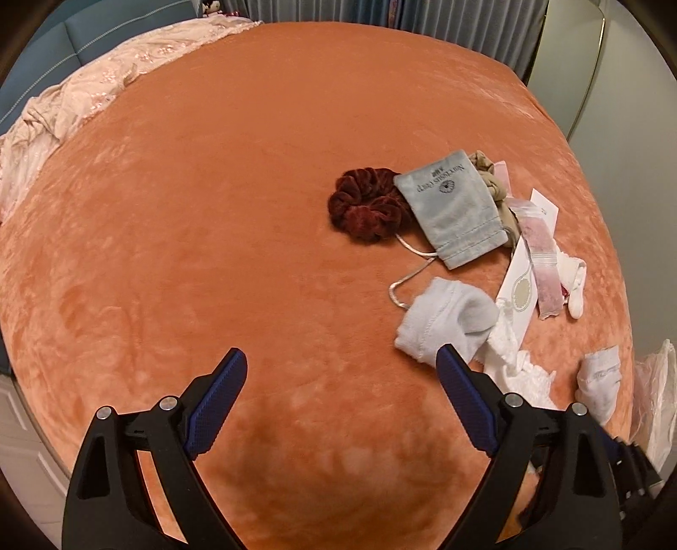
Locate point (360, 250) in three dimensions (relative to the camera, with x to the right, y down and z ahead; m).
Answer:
(0.018, -0.020, 0.215)

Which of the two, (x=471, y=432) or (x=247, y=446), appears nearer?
(x=471, y=432)

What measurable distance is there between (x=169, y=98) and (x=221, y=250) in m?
0.52

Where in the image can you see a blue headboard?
(84, 34)

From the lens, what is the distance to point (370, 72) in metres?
0.43

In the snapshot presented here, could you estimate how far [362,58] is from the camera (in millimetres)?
493

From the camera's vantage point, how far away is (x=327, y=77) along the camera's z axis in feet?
1.33

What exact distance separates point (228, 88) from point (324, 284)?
483mm

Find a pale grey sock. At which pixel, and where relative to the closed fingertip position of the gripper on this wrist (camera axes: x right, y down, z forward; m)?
(444, 317), offset (0.066, -0.008, 0.021)

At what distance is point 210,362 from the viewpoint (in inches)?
6.43

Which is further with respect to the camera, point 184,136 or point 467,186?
point 184,136

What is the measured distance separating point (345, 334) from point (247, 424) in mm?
94

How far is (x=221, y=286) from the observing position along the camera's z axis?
0.19 m

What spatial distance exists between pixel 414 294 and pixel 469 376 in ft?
0.38

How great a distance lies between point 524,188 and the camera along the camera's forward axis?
0.899ft

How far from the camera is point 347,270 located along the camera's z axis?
0.674 feet

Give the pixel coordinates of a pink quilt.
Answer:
(84,93)

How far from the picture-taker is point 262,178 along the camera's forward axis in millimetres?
254

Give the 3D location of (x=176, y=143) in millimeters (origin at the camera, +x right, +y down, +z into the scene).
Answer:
(-244, -196, 297)

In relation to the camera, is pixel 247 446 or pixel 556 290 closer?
pixel 247 446
